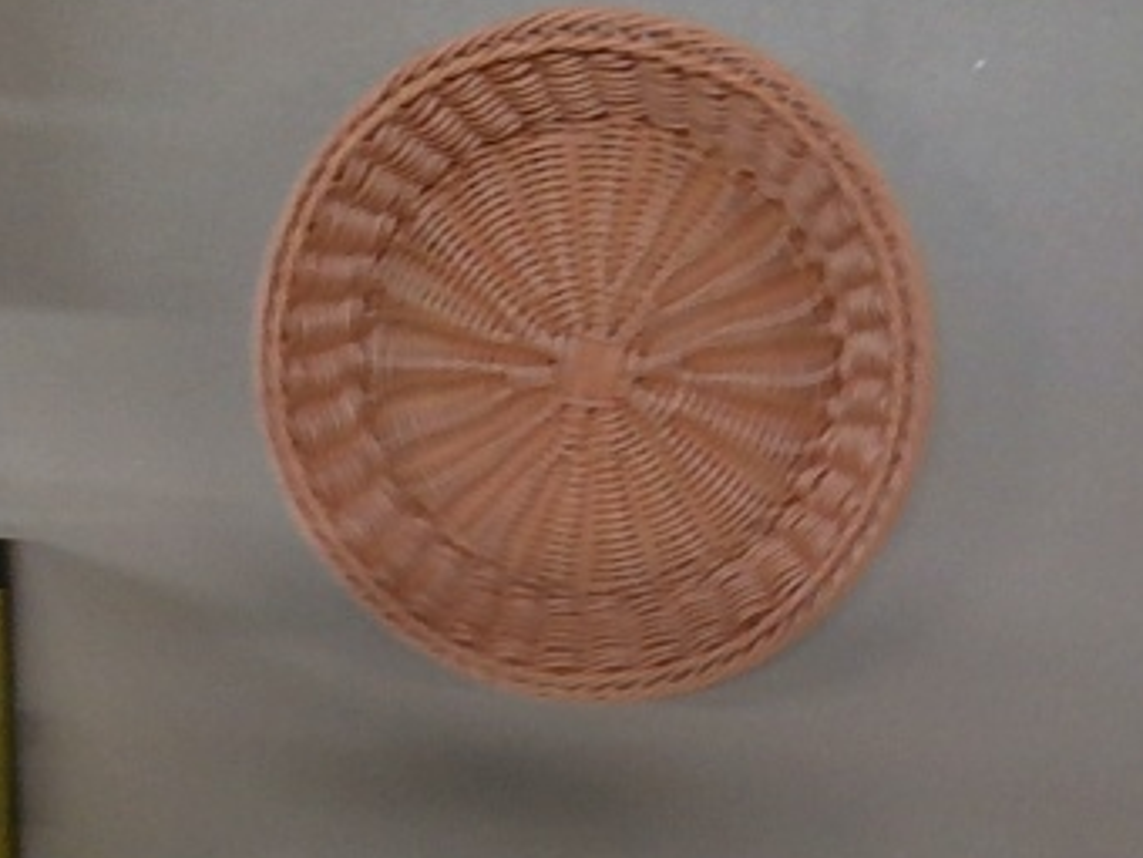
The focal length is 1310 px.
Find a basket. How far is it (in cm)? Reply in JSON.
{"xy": [593, 354], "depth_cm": 59.7}
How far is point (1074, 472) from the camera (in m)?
0.61
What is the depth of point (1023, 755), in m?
0.65
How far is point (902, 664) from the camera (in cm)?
64.0
